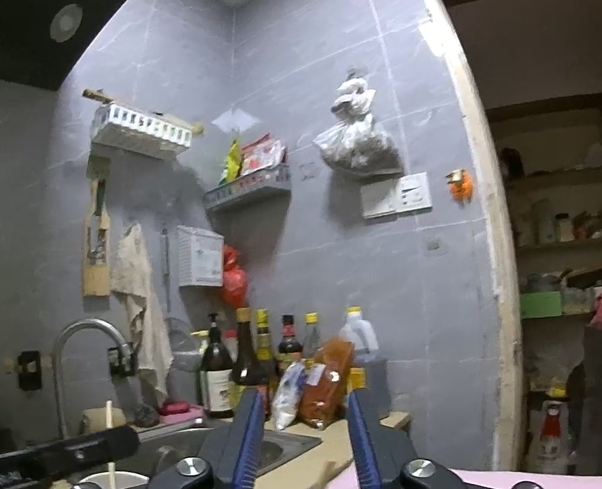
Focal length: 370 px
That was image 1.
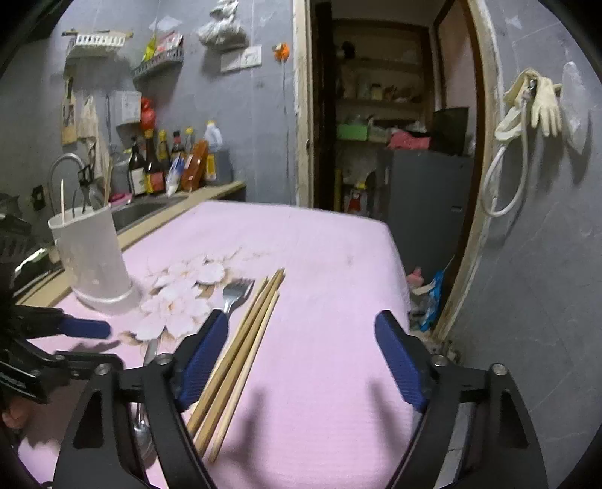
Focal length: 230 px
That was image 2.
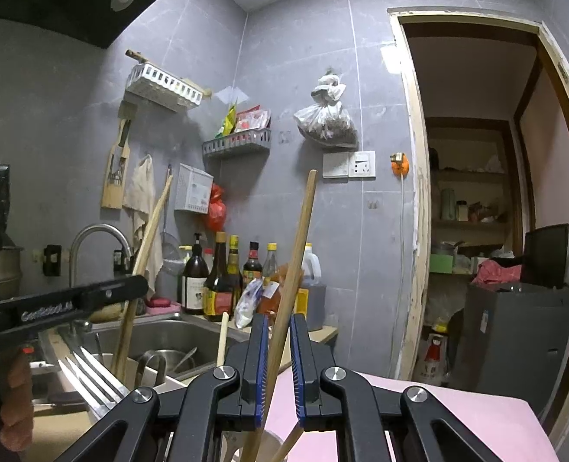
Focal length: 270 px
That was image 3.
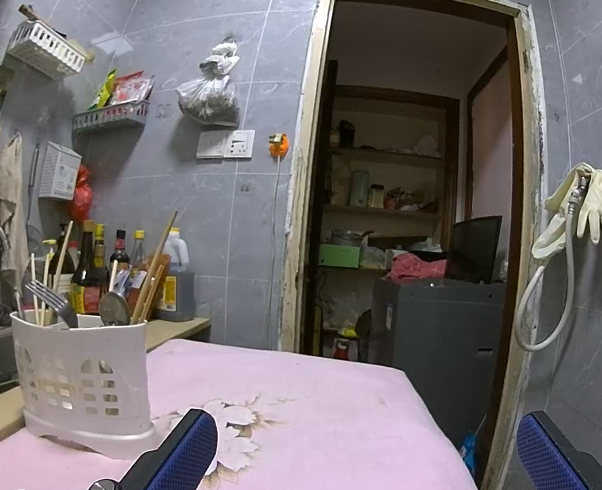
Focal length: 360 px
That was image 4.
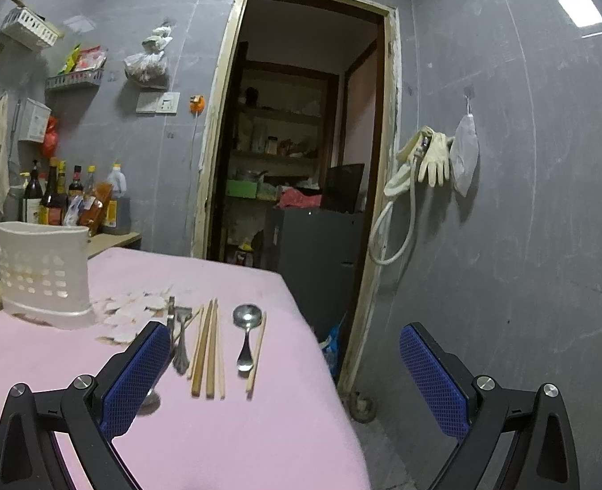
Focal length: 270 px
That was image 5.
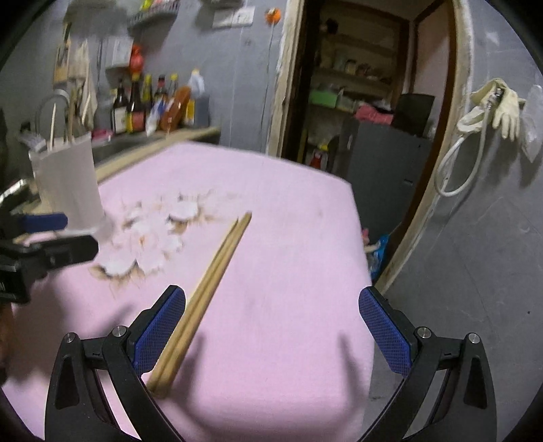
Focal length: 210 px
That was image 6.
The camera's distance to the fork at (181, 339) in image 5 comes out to 12.1 inches.
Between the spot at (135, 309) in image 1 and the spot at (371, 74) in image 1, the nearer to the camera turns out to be the spot at (135, 309) in image 1.
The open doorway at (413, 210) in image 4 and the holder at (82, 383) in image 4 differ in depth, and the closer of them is the holder.
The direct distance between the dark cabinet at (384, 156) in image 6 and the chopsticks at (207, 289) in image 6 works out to 44.4 inches.
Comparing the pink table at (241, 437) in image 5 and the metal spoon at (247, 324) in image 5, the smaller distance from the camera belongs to the pink table.
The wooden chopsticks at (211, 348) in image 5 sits 11.7 inches from the camera.
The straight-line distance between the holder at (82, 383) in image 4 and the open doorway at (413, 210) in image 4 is 85.0 inches.
